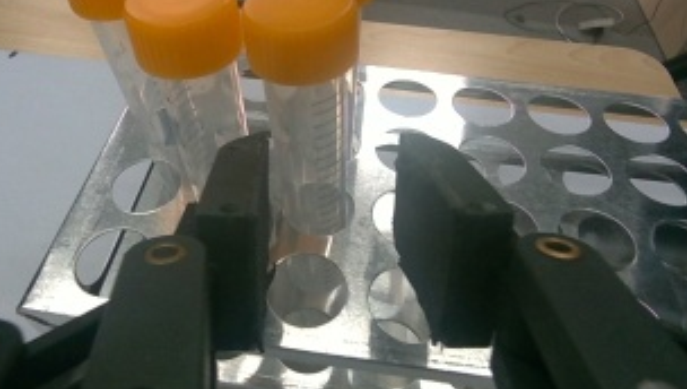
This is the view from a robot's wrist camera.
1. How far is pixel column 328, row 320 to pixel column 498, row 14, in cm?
170.7 cm.
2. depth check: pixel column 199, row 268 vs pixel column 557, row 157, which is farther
Pixel column 557, row 157.
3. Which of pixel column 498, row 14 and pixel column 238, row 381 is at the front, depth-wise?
Pixel column 238, row 381.
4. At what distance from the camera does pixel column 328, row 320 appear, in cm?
10.8 cm.
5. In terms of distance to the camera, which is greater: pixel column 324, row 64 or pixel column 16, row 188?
Pixel column 16, row 188.
